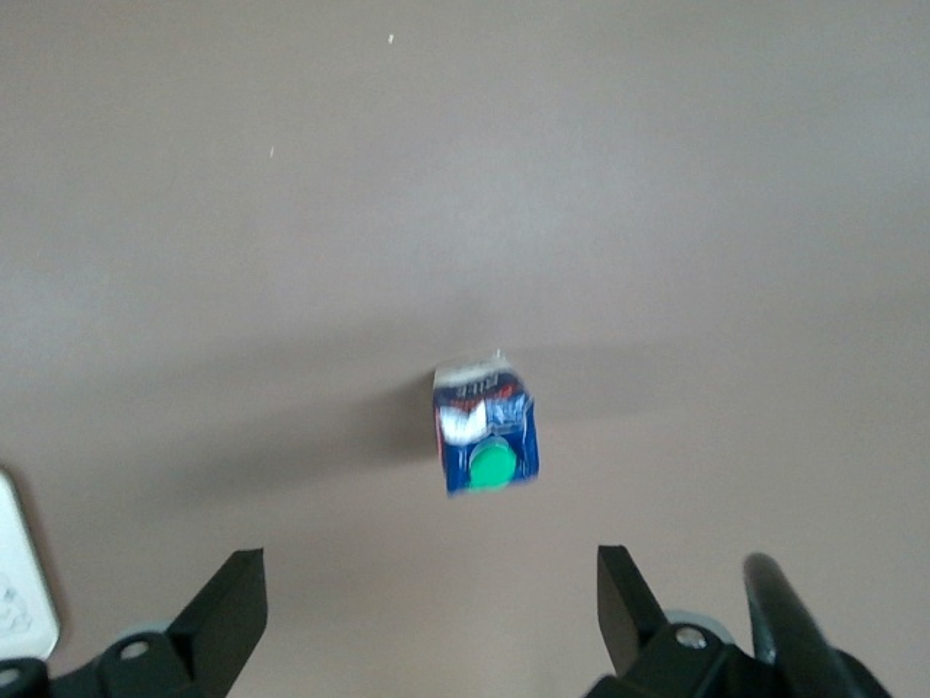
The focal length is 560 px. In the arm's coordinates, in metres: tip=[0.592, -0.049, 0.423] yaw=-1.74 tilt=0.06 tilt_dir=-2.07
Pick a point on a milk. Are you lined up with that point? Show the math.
Milk: pixel (487, 429)
Spot straight below the gripper: (430, 355)
Gap right in the image ≈ 0.039 m
Gap up in the image ≈ -0.025 m
Image right, in the arm's axes = (cos(yaw), sin(yaw)) = (cos(-1.74), sin(-1.74)) = (-0.168, -0.986)
Image up, in the arm's axes = (-sin(yaw), cos(yaw)) = (0.986, -0.168)
Move = gap right × image right + gap up × image up = 0.039 × (-0.168, -0.986) + (-0.025) × (0.986, -0.168) = (-0.031, -0.034) m
New position = tip + move = (0.592, -0.049) + (-0.031, -0.034) = (0.561, -0.083) m
Length of the move = √((-0.031)² + (-0.034)²) = 0.046 m
Lined up (within 0.02 m)? 0.046 ≥ 0.02, so no
